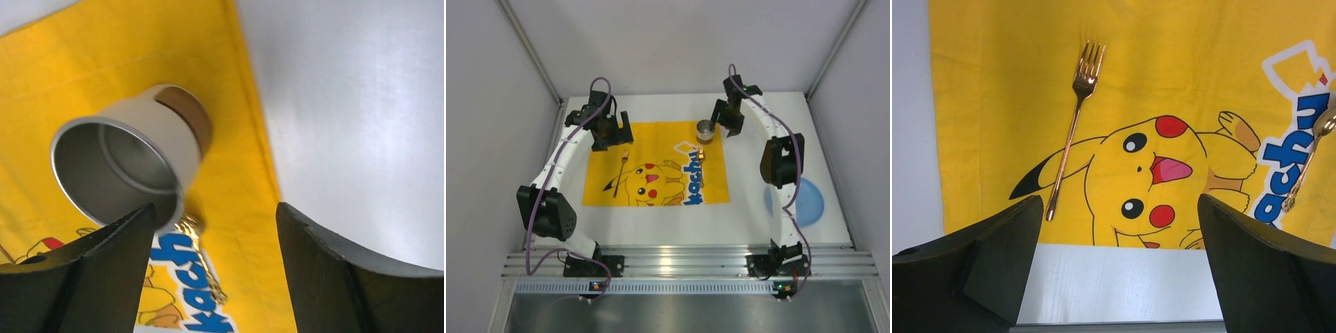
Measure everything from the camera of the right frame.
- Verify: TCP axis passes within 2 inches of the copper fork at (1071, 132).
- no
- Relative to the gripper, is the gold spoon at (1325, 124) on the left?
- no
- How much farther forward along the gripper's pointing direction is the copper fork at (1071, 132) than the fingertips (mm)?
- ~142 millimeters
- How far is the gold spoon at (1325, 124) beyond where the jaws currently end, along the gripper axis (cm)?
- ~18.4 centimeters
